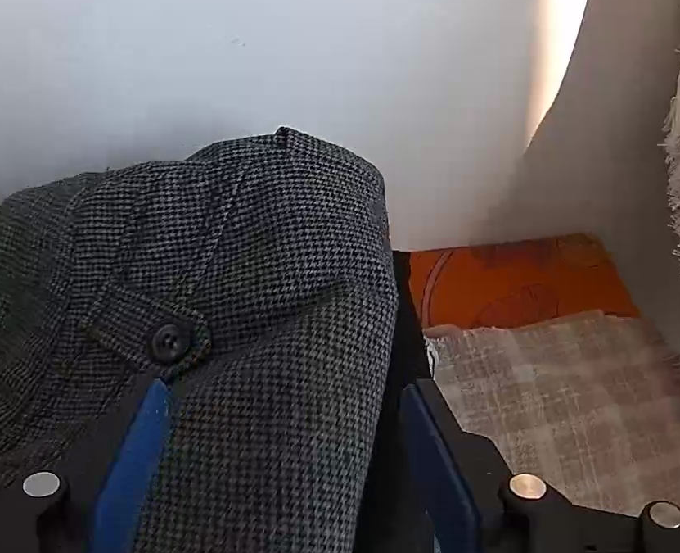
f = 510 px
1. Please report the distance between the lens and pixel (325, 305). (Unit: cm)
roughly 17.4 cm
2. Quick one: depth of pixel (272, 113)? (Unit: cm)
roughly 30.8 cm
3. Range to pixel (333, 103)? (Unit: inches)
roughly 12.1 in
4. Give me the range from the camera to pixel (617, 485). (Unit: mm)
roughly 242 mm
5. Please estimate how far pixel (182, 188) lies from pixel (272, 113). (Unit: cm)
roughly 12.5 cm
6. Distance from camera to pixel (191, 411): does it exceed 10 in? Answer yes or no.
no
